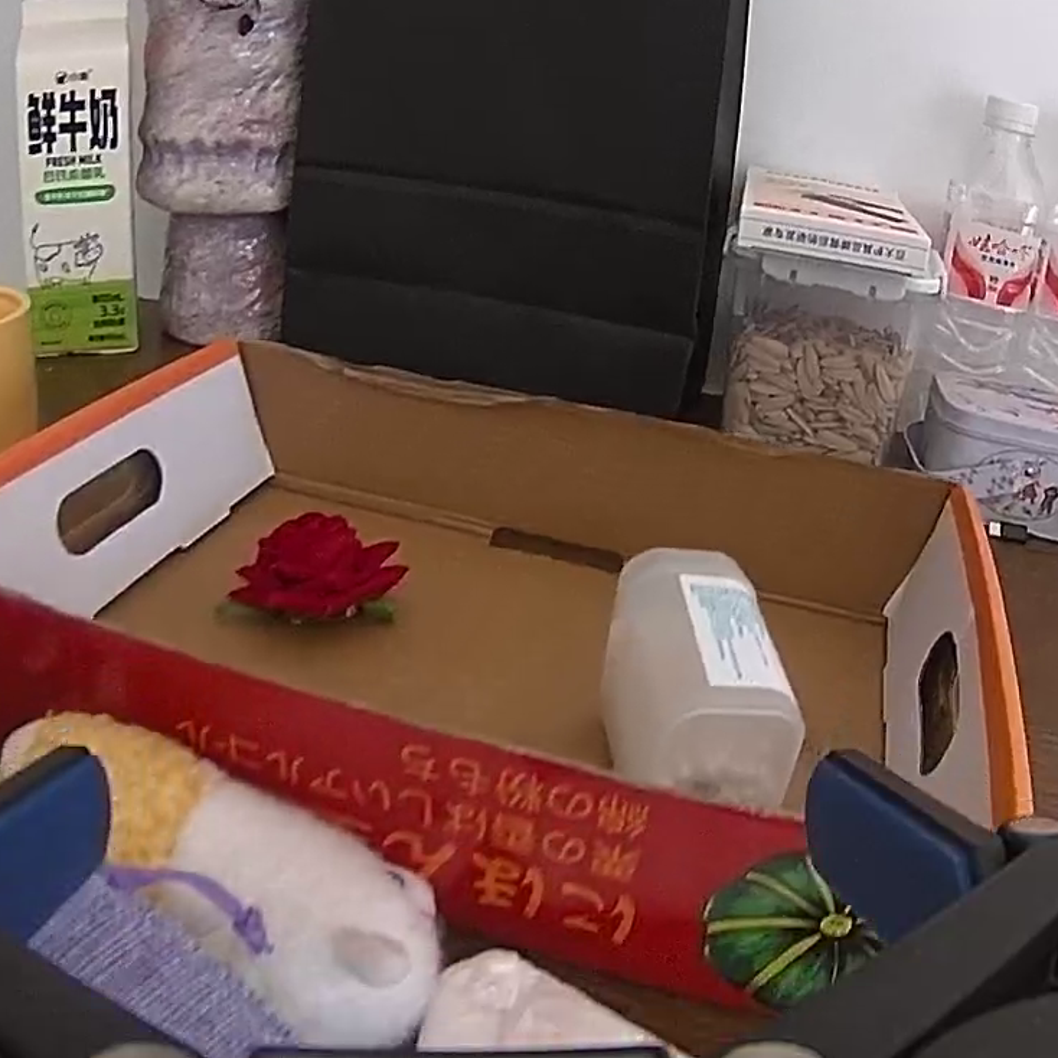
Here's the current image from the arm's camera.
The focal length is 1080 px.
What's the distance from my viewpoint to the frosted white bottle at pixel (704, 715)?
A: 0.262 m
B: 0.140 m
A: 0.262 m
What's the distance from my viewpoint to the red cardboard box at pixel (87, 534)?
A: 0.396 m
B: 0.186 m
A: 0.396 m
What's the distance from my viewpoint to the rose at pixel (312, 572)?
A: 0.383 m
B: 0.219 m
A: 0.383 m
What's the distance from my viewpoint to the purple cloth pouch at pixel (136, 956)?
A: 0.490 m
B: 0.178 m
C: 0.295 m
B: 0.178 m
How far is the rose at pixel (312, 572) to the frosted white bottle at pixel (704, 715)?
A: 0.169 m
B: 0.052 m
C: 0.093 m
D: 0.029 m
A: 0.169 m
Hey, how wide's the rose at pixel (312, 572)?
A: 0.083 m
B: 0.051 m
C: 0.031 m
B: 0.051 m
